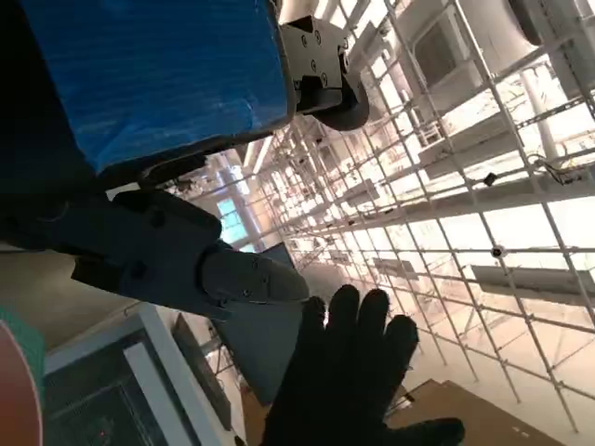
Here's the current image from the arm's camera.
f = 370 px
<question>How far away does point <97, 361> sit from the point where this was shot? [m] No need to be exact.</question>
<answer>About 1.08 meters.</answer>
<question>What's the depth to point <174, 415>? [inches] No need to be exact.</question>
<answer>About 39 inches.</answer>
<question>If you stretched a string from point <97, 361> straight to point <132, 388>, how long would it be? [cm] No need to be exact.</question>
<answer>About 13 centimeters.</answer>
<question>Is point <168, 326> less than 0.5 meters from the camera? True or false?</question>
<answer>False.</answer>
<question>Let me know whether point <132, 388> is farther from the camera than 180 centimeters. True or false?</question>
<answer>False.</answer>
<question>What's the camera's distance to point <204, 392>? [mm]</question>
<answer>About 1087 millimeters.</answer>
